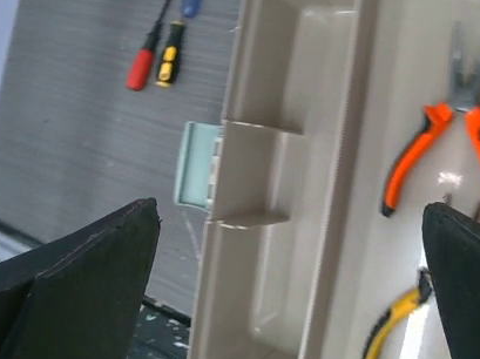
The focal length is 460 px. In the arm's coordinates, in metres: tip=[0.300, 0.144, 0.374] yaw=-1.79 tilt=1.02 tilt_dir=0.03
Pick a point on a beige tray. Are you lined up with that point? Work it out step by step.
Beige tray: at (380, 49)
Where the gripper would land if lowered vertically: (403, 203)
Offset right in the image ≈ -0.013 m
Offset up in the image ≈ 0.124 m
Image right, in the arm's axes = (cos(yaw), sin(yaw)) = (cos(-1.79), sin(-1.79)) = (-0.217, -0.976)
Image up, in the arm's axes = (-sin(yaw), cos(yaw)) = (0.976, -0.217)
Move = offset right * image right + offset up * image up = -0.013 * (-0.217, -0.976) + 0.124 * (0.976, -0.217) = (0.124, -0.014) m
Target = tip + move = (0.300, 0.144) + (0.124, -0.014) = (0.424, 0.130) m
Length of the move = sqrt(0.124^2 + (-0.014)^2) = 0.125 m
Lined up (within 0.02 m)? 0.125 >= 0.02, so no
